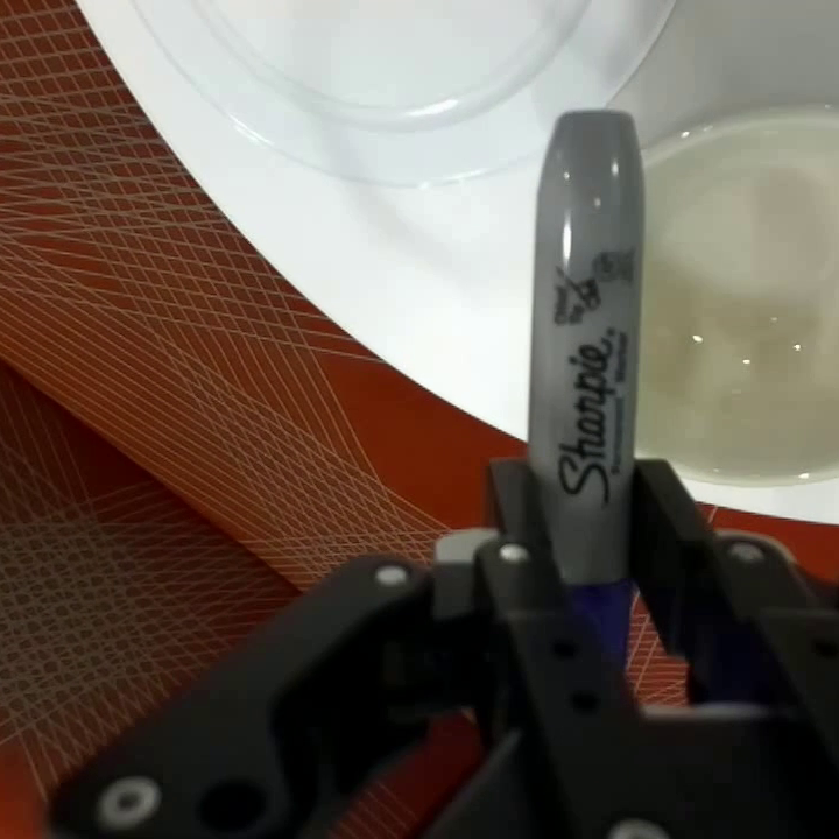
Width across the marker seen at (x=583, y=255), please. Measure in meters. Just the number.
0.019
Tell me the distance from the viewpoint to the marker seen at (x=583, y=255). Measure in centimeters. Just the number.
15.1
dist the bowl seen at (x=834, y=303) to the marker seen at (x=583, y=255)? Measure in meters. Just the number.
0.172
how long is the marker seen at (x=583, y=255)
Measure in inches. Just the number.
3.4
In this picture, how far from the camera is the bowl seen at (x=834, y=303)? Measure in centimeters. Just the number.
28.3
